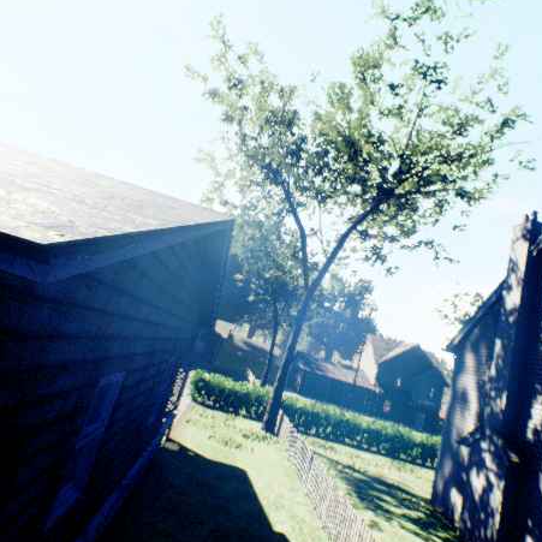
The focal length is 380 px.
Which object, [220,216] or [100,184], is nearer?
[100,184]

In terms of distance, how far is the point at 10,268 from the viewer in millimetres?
1342

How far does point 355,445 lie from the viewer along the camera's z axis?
26.1m

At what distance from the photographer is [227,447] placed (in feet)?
55.1

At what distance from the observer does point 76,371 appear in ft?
11.9

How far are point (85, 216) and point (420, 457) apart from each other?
29.9 m

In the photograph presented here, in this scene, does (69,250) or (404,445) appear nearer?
(69,250)

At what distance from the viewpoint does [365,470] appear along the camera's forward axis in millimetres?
19669

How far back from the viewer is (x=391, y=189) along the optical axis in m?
21.2

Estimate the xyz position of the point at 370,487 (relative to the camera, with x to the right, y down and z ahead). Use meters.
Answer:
(4.43, 9.51, 16.88)

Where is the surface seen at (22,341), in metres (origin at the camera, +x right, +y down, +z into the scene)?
(-1.58, 0.45, 2.54)

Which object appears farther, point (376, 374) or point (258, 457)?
point (376, 374)

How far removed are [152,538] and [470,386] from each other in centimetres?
1395

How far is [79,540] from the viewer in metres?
5.70

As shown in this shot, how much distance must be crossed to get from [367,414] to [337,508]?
45.4m

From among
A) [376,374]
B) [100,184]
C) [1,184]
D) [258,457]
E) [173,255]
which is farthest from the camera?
[376,374]

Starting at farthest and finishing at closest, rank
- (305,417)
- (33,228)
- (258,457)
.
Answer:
(305,417) > (258,457) > (33,228)

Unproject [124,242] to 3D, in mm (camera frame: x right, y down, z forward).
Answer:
(-734, -146, 1972)

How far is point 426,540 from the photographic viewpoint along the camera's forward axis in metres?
12.5

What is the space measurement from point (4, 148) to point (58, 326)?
5.01 meters

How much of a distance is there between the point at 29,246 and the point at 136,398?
20.2 ft

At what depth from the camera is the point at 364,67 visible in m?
18.1

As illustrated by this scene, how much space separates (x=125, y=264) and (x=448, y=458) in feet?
57.9
